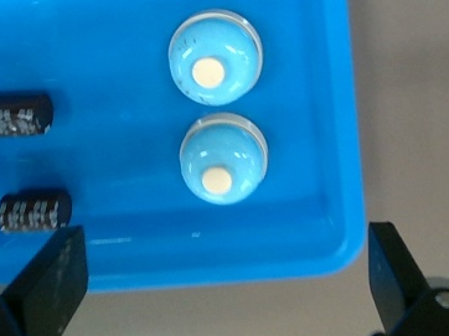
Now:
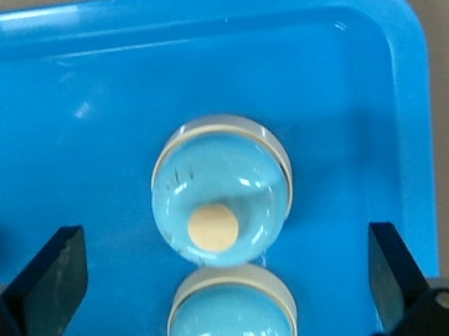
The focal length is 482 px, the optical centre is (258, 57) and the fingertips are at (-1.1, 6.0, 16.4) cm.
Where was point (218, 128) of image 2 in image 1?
[212, 15]
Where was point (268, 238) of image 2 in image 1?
[244, 85]
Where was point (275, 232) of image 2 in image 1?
[249, 82]
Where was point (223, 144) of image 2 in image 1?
[216, 24]
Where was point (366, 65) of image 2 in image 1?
out of view
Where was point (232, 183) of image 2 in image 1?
[221, 48]
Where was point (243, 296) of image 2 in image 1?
[230, 130]
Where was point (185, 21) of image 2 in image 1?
out of view
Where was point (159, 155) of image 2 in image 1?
[173, 34]
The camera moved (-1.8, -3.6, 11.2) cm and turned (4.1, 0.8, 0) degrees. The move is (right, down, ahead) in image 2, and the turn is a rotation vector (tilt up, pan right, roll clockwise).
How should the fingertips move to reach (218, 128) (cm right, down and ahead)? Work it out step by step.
Same point in image 1: (212, 15)
Lens distortion: small
Without the rotation = (212, 15) rotated by (-4.1, -0.8, 0) degrees = (205, 50)
Parallax in y = 50 - 128 = -78 px
Pixels from centre = 50 - 57 = -7 px
Depth = (focal length * move down - pixels from centre * move ahead) / parallax = (482 * (-3.6) - (-7) * 11.2) / (-78) = (-1735.2 - (-78.4)) / (-78) = -1656.8 / (-78) = 21.2 cm
Right of the camera = (x - centre x) * depth / focal length = (218 - 258) * 21.2 / 482 = -1.8 cm
Down from the camera = (y - centre y) * depth / focal length = (128 - 57) * 21.2 / 482 = 3.1 cm
From the fingertips = (right, down, depth) - fingertips = (-1.8, 3.1, 21.2) - (-1.1, 6.0, 16.4) = (-0.7, -2.9, 4.8) cm
Between the fingers? no
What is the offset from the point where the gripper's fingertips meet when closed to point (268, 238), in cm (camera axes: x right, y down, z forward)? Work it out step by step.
Same point in image 1: (244, 85)
Lens distortion: small
Without the rotation = (244, 85) rotated by (-4.1, -0.8, 0) degrees = (237, 120)
Parallax in y = 120 - 238 = -118 px
Pixels from centre = 120 - 57 = 63 px
Depth = (focal length * move down - pixels from centre * move ahead) / parallax = (482 * (-3.6) - 63 * 11.2) / (-118) = (-1735.2 - 705.6) / (-118) = -2440.8 / (-118) = 20.7 cm
Right of the camera = (x - centre x) * depth / focal length = (268 - 258) * 20.7 / 482 = 0.4 cm
Down from the camera = (y - centre y) * depth / focal length = (238 - 57) * 20.7 / 482 = 7.8 cm
From the fingertips = (right, down, depth) - fingertips = (0.4, 7.8, 20.7) - (-1.1, 6.0, 16.4) = (1.5, 1.8, 4.3) cm
Between the fingers? no
